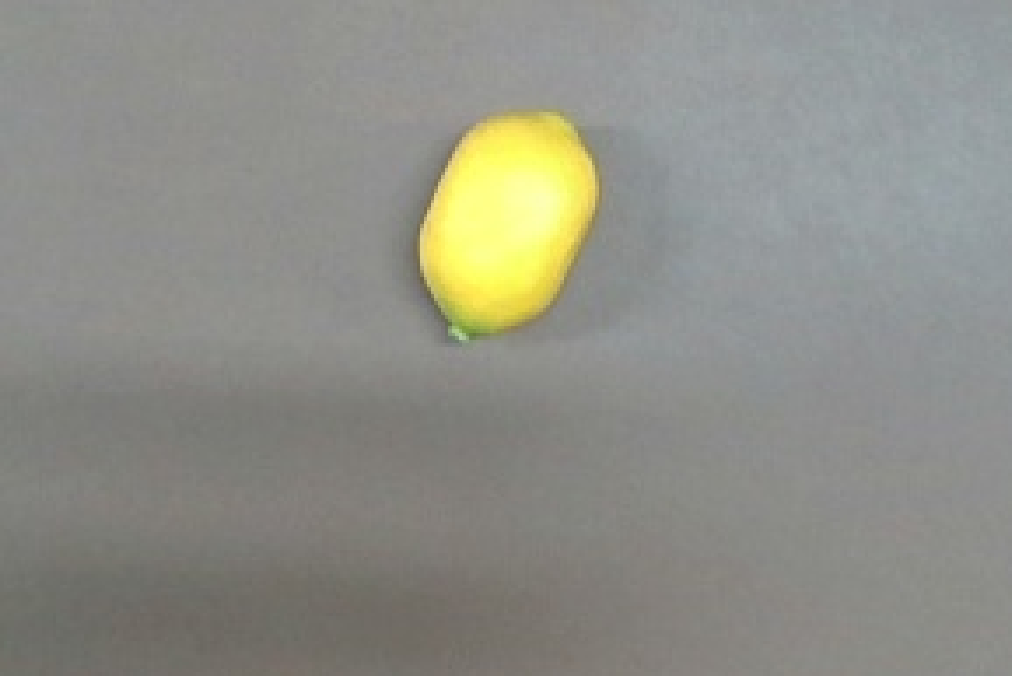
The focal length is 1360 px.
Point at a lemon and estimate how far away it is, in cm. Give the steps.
Location: (516, 194)
Edge pixels: (454, 338), (554, 114)
Size in the image = sqrt((554 - 454)^2 + (338 - 114)^2) = 245 px
Real size ≈ 9.3 cm
Distance from the camera = focal length * real size / size in the image = 1360 * 9.3 / 245 = 51.6 cm
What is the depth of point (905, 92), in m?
0.533
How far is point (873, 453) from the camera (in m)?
0.549
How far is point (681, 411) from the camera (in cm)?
55.1
